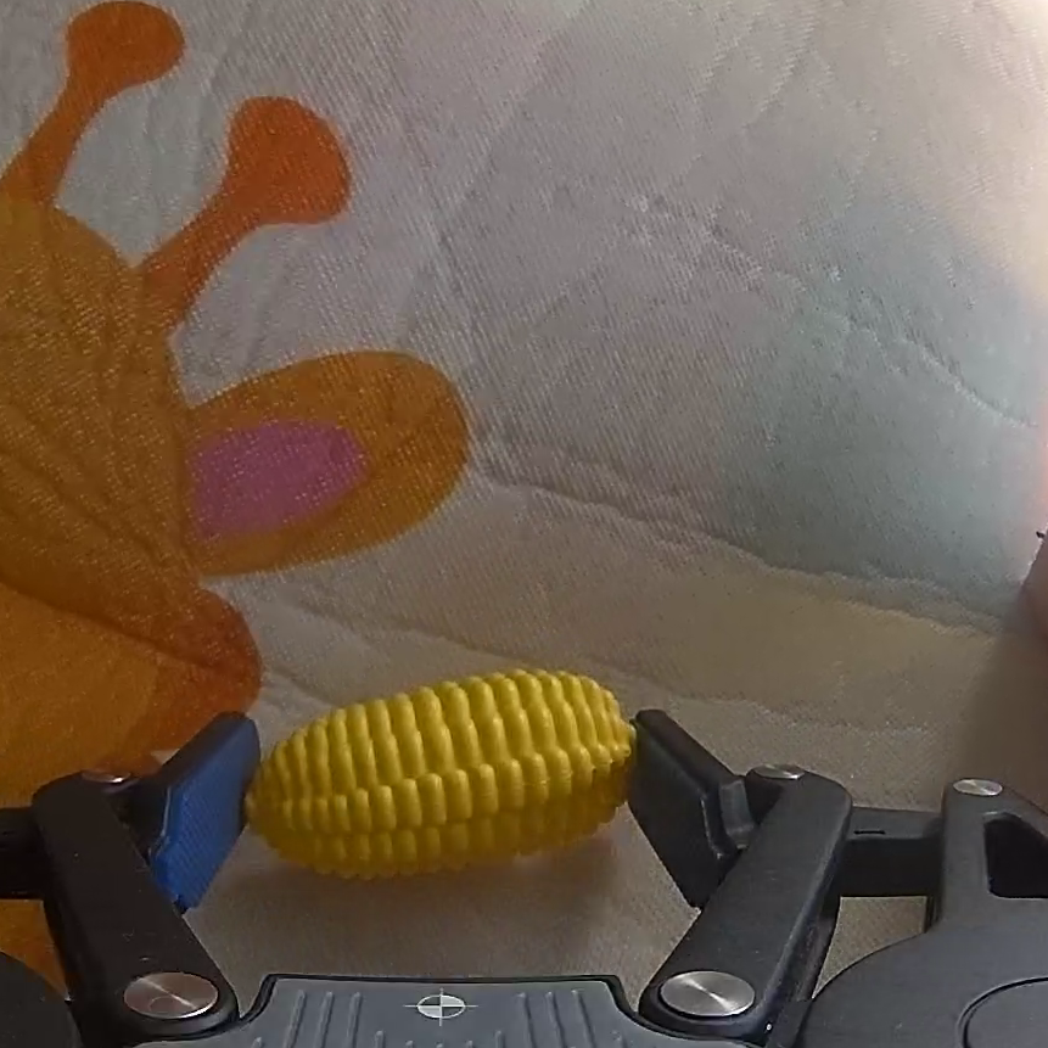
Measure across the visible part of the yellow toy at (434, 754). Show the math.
Physical size: about 2.8 cm
Endpoints: (421, 689), (458, 867)
Size in the image = sqrt((458 - 421)^2 + (867 - 689)^2) = 182 px
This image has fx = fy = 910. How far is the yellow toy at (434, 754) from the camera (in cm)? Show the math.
Distance from the camera = focal length * physical size / size in the image = 910 * 2.8 / 182 = 14.0 cm
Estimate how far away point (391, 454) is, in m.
0.19
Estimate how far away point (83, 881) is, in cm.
7.7
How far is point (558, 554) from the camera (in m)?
0.20
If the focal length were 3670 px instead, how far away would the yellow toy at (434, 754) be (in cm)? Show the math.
Distance from the camera = focal length * physical size / size in the image = 3670 * 2.8 / 182 = 56.5 cm
